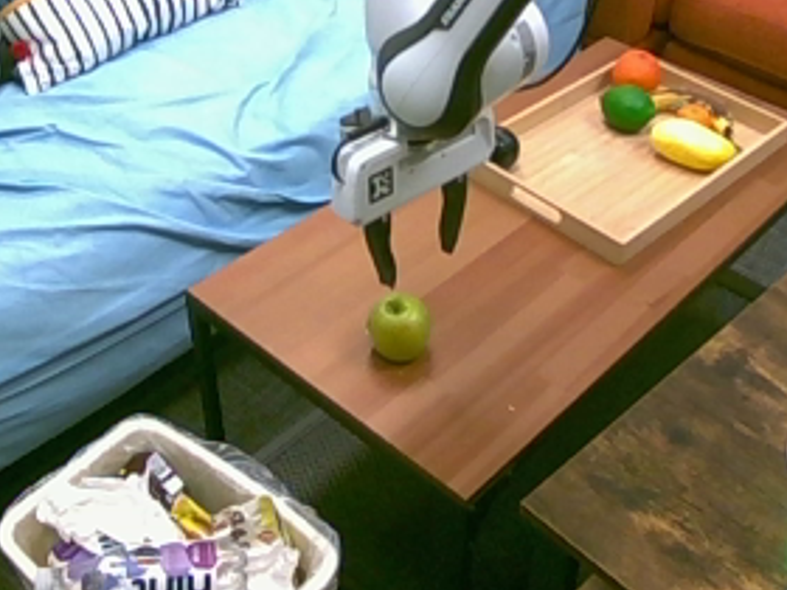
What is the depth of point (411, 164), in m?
1.104
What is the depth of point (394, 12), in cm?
101.6
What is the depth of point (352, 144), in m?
1.058
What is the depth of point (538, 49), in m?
0.995
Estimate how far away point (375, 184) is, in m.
1.076
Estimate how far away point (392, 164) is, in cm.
108.7
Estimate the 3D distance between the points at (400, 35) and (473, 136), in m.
0.253
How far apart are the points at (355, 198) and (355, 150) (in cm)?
4.6
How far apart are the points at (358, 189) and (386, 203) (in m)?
0.045
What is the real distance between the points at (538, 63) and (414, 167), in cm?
17.8
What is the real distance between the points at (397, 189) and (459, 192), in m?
0.104
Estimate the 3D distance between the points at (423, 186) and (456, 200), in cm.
7.0
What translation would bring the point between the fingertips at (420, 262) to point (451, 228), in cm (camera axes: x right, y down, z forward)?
3.3, -3.6, 0.5
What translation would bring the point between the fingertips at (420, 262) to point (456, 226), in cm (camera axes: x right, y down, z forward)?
3.9, -3.9, 0.5
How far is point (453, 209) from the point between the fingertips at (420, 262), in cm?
6.8
